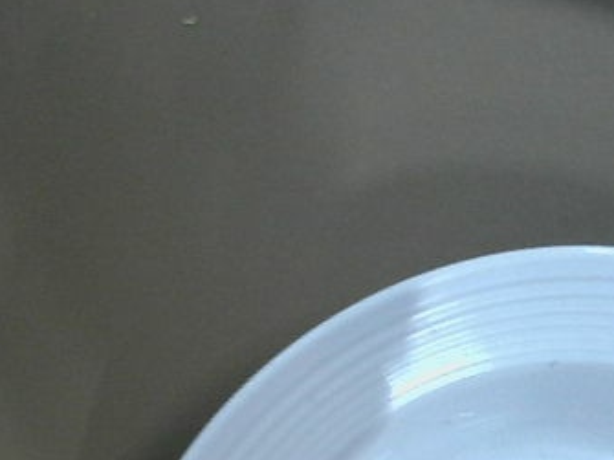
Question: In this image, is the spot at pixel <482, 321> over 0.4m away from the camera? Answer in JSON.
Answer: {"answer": false}

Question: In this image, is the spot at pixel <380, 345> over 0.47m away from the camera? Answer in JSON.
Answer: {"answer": false}

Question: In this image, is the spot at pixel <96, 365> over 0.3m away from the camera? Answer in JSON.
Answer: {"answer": false}

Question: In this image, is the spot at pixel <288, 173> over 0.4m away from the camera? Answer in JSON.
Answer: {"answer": false}

